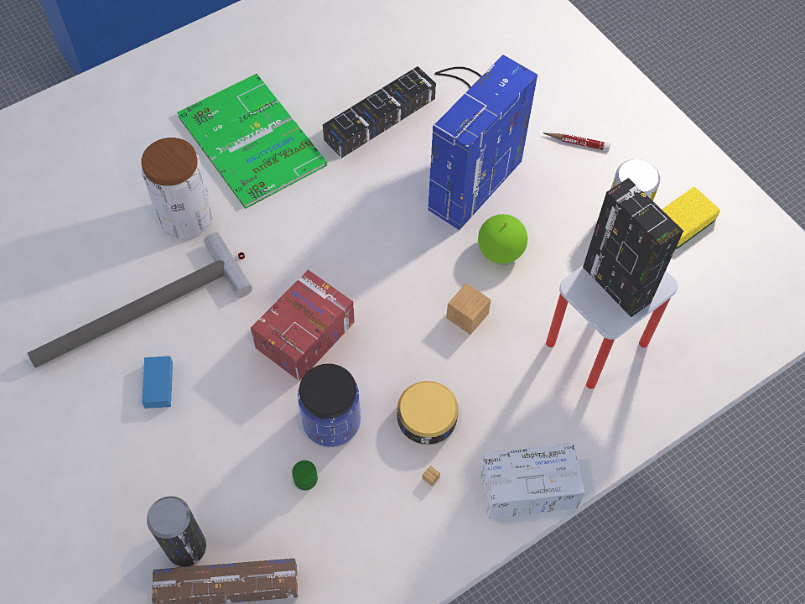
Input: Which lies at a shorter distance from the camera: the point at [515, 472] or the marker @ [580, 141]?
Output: the point at [515, 472]
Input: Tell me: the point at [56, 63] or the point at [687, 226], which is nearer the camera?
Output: the point at [687, 226]
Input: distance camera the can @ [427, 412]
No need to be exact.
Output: 1.4 meters
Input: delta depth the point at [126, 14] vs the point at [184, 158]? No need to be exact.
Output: 1.1 meters
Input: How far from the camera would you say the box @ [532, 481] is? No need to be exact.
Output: 1.4 meters
